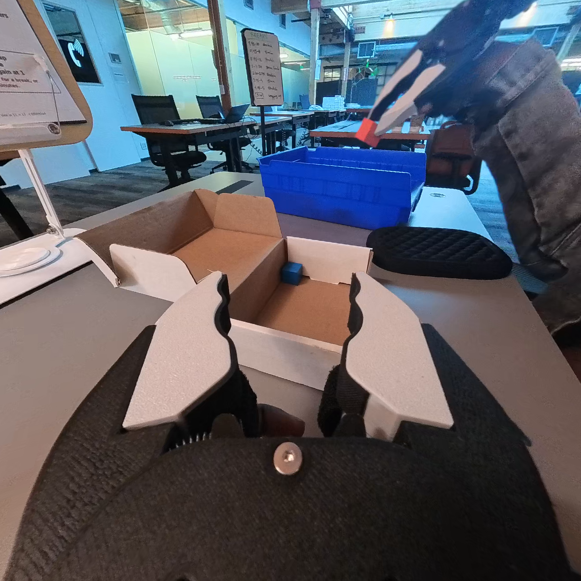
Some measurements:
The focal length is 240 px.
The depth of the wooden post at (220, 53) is 3635 millimetres.
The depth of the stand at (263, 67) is 1410 millimetres.
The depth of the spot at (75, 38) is 3523 millimetres.
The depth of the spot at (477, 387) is 67 millimetres.
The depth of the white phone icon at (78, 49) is 3578 millimetres.
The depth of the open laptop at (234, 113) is 2492 millimetres.
